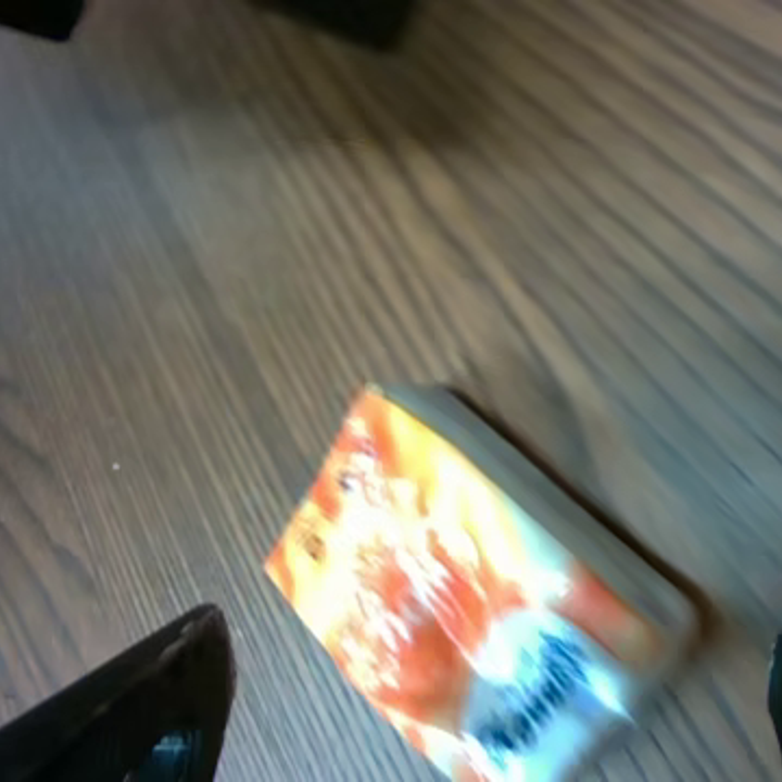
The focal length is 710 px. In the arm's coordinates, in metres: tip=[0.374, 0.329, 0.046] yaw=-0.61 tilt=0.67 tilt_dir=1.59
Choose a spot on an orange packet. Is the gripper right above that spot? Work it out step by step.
Orange packet: at (500, 626)
Where the gripper would land: (566, 607)
Error right in the image: about -0.012 m
Error up in the image: about -0.004 m
Image right, in the arm's axes = (cos(yaw), sin(yaw)) = (cos(-0.61), sin(-0.61)) = (0.820, -0.573)
Image up, in the arm's axes = (-sin(yaw), cos(yaw)) = (0.573, 0.820)
Move = error right * image right + error up * image up = -0.012 * (0.820, -0.573) + (-0.004) * (0.573, 0.820) = (-0.012, 0.004) m
Goal = tip + move = (0.374, 0.329) + (-0.012, 0.004) = (0.362, 0.333) m
Distance to move = sqrt((-0.012)^2 + 0.004^2) = 0.013 m
Lined up (within 0.02 m)? 0.013 < 0.02, so yes
